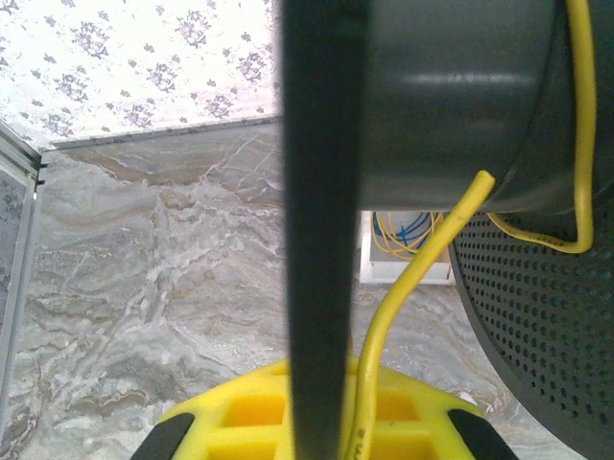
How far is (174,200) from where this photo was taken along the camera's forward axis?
1.733ft

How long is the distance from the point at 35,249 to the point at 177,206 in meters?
0.194

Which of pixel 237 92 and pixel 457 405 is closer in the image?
pixel 457 405

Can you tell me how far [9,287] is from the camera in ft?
1.617

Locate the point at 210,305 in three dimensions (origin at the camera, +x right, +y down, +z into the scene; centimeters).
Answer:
(-12.7, 9.3, 47.1)

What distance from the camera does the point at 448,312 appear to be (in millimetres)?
465

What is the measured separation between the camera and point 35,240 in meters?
0.506

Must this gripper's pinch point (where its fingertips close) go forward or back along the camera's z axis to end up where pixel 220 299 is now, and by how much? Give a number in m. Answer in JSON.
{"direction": "forward", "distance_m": 0.381}

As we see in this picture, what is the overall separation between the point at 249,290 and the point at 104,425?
219 millimetres

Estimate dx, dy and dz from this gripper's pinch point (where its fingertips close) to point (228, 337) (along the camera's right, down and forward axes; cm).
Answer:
(-10.2, 9.5, 36.3)

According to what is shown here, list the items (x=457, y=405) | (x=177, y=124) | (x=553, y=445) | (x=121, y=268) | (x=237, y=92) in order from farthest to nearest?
(x=177, y=124) > (x=237, y=92) > (x=121, y=268) > (x=553, y=445) > (x=457, y=405)

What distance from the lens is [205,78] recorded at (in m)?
0.499

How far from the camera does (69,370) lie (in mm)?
442

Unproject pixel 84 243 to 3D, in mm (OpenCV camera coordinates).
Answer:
(-306, 18, 504)

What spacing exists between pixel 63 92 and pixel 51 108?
0.135 feet

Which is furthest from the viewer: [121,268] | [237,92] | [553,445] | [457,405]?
[237,92]

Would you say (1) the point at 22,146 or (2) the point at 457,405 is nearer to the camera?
(2) the point at 457,405

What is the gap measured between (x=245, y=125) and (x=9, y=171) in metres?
0.360

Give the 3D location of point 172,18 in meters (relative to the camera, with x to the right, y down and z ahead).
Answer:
(-0.156, -0.237, 0.416)

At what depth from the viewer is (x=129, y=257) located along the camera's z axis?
1.629ft

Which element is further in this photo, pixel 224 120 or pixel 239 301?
pixel 224 120

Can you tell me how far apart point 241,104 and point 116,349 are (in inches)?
14.51

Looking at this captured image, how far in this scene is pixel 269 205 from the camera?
52.5 centimetres

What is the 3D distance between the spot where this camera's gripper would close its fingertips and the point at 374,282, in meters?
0.367

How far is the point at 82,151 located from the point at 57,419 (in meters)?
0.365

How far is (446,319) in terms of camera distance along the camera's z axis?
18.17 inches

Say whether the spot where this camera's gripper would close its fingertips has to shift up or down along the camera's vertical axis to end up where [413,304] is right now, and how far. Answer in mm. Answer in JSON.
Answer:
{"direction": "down", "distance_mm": 57}
